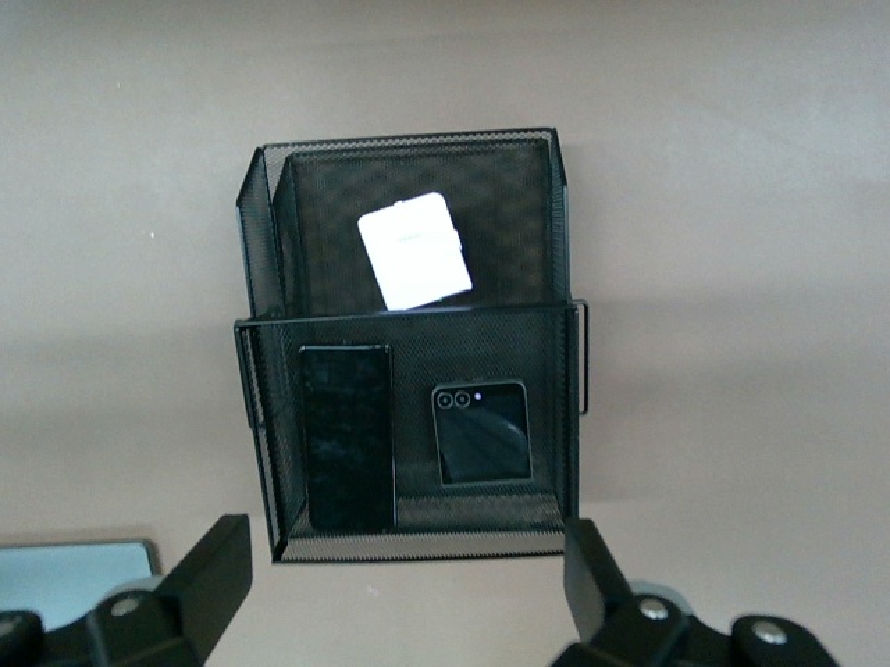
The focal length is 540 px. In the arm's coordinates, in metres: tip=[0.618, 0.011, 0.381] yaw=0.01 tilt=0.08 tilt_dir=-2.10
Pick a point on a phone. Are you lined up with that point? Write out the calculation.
Phone: pixel (344, 378)
Spot straight below the gripper: (450, 323)
Gap right in the image ≈ -0.078 m
Gap up in the image ≈ -0.020 m
Image right, in the arm's axes = (cos(yaw), sin(yaw)) = (cos(0.01), sin(0.01)) = (1.000, 0.010)
Image up, in the arm's axes = (-sin(yaw), cos(yaw)) = (-0.010, 1.000)
Move = gap right × image right + gap up × image up = -0.078 × (1.000, 0.010) + (-0.020) × (-0.010, 1.000) = (-0.078, -0.021) m
Goal = tip + move = (0.618, 0.011) + (-0.078, -0.021) = (0.540, -0.010) m
Length of the move = √((-0.078)² + (-0.021)²) = 0.081 m
Lined up (within 0.02 m)? 0.081 ≥ 0.02, so no
